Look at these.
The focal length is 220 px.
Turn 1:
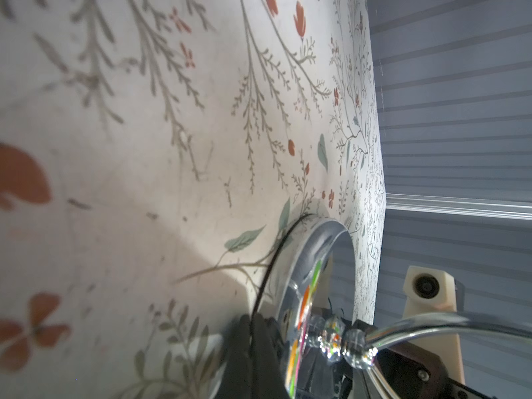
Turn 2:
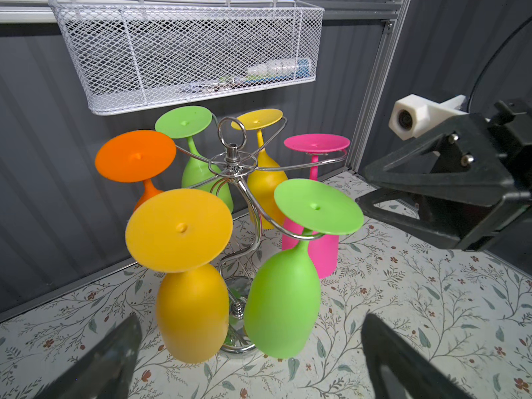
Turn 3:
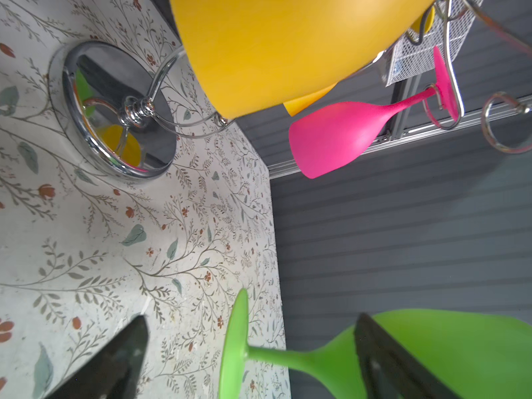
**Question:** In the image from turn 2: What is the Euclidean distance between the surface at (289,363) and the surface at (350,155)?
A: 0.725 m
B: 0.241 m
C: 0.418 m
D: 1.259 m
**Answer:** A

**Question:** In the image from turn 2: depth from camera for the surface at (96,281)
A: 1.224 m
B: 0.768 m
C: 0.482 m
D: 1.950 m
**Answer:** C

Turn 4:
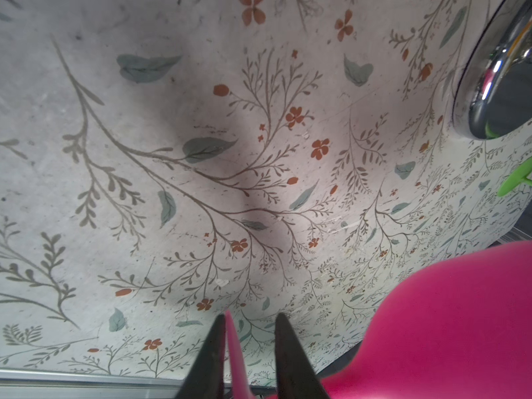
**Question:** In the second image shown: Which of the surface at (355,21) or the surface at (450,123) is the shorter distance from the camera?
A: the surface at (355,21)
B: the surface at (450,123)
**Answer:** B

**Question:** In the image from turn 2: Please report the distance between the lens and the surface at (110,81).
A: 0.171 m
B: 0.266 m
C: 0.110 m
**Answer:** B

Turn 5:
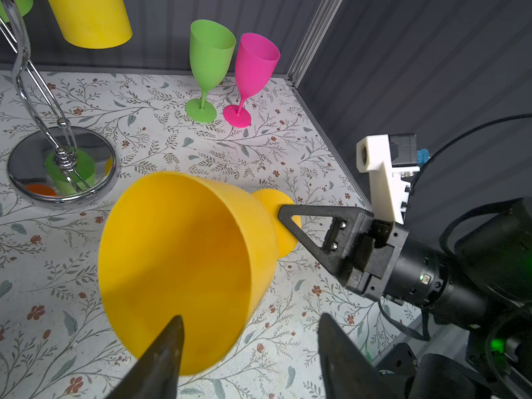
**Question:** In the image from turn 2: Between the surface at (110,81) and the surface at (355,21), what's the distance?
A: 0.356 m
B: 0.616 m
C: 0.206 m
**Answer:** B

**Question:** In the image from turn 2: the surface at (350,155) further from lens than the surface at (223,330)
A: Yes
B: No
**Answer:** A

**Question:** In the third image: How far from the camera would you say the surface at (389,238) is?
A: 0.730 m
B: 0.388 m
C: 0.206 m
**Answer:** A

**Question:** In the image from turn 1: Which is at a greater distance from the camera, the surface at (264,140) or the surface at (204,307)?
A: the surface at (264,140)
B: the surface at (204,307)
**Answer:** A

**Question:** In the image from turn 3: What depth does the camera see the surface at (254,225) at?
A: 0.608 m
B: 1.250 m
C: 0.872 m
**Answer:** A

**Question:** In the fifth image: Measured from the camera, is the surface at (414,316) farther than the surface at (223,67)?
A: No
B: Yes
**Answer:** B

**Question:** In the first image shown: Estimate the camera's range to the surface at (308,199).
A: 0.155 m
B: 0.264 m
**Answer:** A

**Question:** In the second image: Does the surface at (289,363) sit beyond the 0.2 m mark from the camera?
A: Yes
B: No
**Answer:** A

